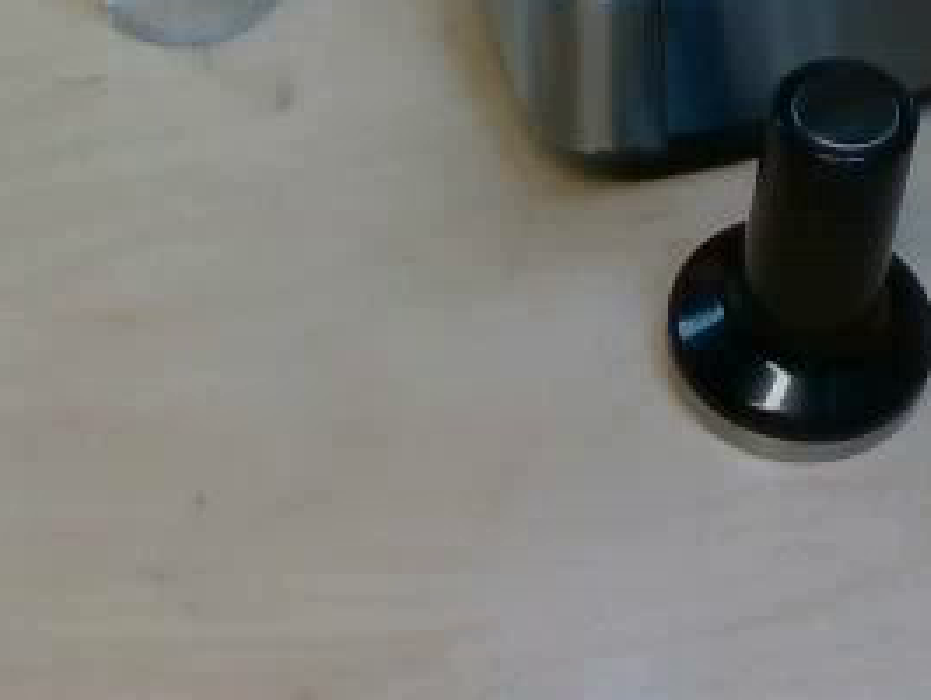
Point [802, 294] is 3.1 cm above the work surface.
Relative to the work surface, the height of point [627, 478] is 0.0 cm.
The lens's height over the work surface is 32.3 cm.
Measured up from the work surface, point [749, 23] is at 4.0 cm.
